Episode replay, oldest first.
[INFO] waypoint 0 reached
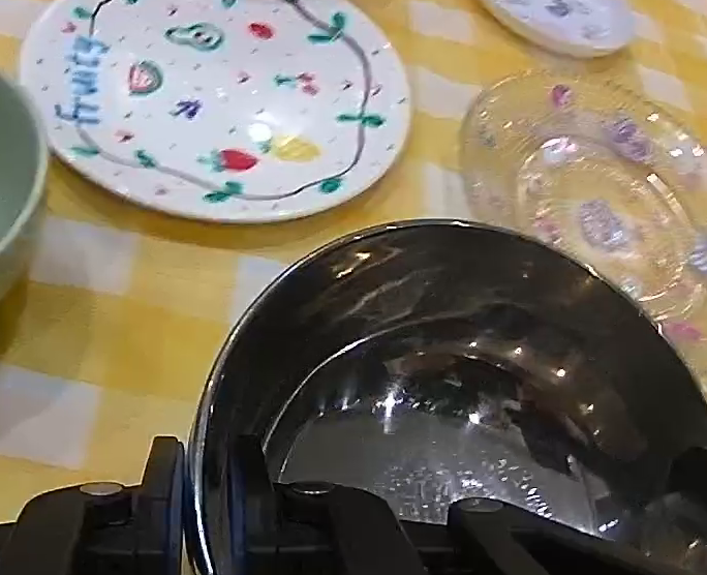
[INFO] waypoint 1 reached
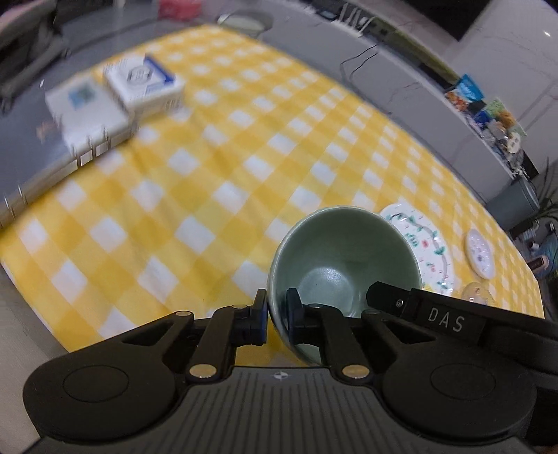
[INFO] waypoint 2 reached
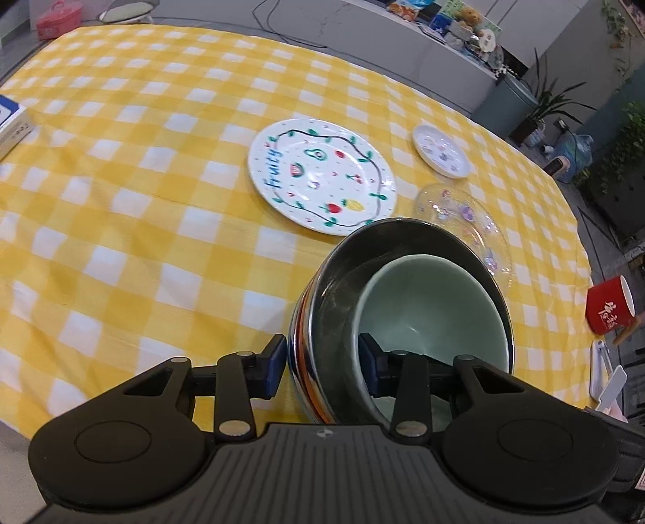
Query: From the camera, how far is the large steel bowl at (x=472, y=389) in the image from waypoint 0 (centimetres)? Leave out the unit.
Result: 18.8
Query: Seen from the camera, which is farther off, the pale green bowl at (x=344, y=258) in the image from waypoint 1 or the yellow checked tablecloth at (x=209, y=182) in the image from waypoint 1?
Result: yellow checked tablecloth
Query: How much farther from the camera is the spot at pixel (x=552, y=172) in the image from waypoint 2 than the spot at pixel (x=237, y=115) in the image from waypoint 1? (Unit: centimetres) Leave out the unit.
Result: 114.4
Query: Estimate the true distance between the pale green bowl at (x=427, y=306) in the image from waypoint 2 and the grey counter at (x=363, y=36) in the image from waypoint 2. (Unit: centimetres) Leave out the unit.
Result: 159.4
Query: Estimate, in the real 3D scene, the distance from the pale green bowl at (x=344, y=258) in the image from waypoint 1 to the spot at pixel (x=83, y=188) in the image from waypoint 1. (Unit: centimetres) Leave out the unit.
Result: 23.9
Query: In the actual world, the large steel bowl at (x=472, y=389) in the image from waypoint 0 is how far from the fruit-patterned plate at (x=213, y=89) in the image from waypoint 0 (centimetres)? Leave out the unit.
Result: 15.3
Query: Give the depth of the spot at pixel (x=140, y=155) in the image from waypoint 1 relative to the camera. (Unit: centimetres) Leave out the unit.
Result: 23.0
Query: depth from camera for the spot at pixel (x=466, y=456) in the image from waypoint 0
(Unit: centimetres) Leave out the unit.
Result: 18.2
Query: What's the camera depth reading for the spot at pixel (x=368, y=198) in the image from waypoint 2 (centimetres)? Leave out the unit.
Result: 27.9
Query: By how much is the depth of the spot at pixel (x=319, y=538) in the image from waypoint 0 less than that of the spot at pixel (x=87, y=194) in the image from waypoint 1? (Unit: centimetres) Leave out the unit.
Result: 9.3
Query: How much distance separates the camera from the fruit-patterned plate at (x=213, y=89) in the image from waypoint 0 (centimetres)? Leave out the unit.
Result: 27.4
